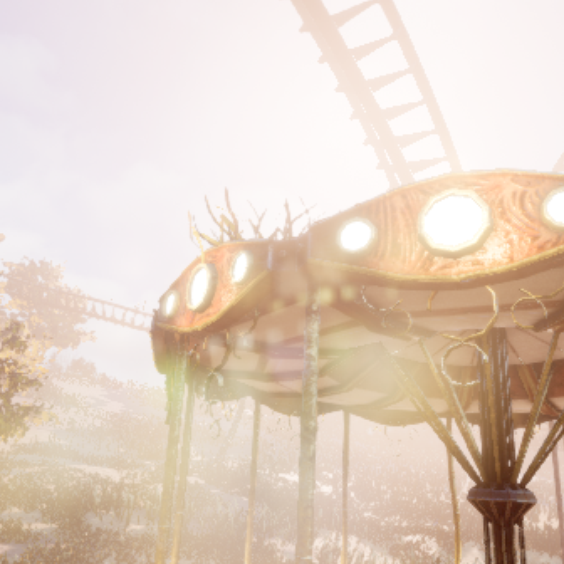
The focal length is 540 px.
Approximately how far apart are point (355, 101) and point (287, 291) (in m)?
12.2

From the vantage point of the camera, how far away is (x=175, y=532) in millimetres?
6150

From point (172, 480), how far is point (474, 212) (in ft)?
11.0

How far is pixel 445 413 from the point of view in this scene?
368 inches

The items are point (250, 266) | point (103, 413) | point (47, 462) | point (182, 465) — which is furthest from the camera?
point (103, 413)

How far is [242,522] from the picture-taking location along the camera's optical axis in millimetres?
20169

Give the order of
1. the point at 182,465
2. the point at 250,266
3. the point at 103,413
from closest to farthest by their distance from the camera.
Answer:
the point at 250,266, the point at 182,465, the point at 103,413

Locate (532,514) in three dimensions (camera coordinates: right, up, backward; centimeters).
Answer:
(1689, -1574, -3489)

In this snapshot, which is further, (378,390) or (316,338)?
(378,390)

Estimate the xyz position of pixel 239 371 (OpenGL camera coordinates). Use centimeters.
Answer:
(-53, -115, -669)

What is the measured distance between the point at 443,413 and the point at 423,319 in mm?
5981

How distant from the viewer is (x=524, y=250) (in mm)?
2830

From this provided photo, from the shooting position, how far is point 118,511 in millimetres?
21347

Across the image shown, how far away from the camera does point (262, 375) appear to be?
662 centimetres

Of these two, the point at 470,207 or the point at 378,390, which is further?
the point at 378,390

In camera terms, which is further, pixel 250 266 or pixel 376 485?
pixel 376 485

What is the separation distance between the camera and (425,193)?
125 inches

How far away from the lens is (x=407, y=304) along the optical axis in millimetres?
3976

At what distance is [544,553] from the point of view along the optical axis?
23371 mm

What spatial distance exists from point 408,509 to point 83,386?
4378 cm

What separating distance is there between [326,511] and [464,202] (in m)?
27.7

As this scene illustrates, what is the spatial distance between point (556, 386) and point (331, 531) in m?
19.3

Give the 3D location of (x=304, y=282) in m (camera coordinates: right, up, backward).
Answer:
(0.17, -0.02, -3.88)
